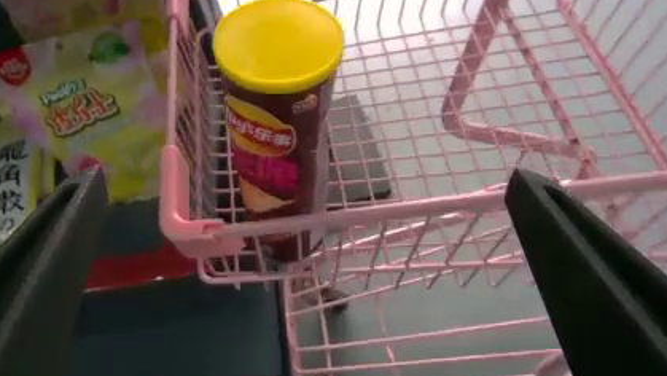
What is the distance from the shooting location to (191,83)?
1.514 feet

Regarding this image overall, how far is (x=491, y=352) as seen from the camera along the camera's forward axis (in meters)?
0.996

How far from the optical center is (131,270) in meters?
0.573

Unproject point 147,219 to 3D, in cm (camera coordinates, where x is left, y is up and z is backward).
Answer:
(21.5, -3.6, -57.9)

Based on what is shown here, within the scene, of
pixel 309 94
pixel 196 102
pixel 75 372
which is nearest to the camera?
pixel 309 94

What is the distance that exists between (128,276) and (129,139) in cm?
16.2

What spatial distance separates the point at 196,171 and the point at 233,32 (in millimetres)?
171

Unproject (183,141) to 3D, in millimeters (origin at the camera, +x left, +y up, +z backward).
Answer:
(118, 37, -401)

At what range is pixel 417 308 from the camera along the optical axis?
105.9cm

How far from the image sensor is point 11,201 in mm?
587

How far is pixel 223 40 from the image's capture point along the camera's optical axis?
27.0 cm

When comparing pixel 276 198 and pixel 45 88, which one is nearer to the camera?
pixel 276 198

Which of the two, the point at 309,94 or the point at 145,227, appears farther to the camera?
the point at 145,227

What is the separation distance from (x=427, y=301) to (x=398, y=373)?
158 millimetres

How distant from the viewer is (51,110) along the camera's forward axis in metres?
0.497

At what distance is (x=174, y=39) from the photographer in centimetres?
42.9

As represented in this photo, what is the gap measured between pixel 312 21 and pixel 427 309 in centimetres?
86.6

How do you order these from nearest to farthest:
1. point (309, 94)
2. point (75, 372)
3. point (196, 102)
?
point (309, 94), point (196, 102), point (75, 372)

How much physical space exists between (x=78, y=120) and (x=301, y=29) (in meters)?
0.337

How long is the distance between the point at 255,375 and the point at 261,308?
0.371 ft

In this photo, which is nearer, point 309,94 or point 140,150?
point 309,94

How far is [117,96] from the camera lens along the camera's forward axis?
0.497 metres

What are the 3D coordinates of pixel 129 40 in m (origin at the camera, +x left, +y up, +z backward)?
(0.195, 0.141, -0.483)
